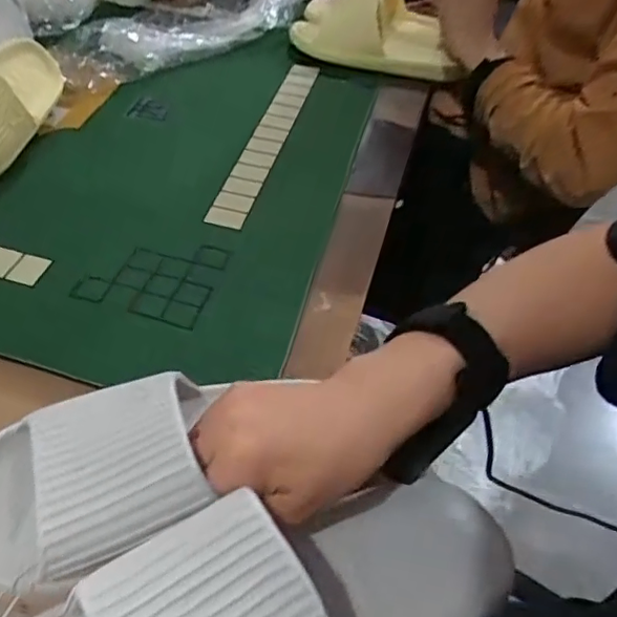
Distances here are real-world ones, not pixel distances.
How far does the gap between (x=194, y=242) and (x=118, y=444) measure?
13.00 inches

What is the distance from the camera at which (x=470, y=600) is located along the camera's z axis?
1.079ft

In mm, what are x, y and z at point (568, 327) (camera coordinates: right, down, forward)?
(136, 14, 365)

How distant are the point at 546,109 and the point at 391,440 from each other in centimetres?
55.5

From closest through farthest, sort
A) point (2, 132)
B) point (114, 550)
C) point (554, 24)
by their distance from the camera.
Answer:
point (114, 550) → point (2, 132) → point (554, 24)

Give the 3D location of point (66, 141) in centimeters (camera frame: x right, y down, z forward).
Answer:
(-30.9, -20.9, 71.6)

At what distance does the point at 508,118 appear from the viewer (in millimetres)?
757

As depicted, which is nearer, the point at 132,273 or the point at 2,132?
the point at 132,273

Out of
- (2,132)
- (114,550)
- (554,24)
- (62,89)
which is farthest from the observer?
(554,24)

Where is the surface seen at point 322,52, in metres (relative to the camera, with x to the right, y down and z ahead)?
(0.006, -0.383, 0.969)

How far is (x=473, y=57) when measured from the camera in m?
0.896

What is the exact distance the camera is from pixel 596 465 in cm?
129.4

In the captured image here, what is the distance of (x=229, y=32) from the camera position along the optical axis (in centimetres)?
95.7

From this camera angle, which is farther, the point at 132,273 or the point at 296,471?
the point at 132,273

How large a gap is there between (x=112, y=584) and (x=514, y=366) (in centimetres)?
24.8

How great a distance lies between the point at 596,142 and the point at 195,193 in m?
0.439

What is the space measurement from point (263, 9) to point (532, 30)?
40.5 centimetres

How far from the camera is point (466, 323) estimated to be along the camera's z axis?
33.2 cm

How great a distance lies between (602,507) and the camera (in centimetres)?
130.6

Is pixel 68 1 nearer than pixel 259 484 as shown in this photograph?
No

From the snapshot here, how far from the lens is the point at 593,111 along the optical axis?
0.710 meters

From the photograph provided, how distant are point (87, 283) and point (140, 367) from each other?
0.090 m

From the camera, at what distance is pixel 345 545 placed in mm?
322
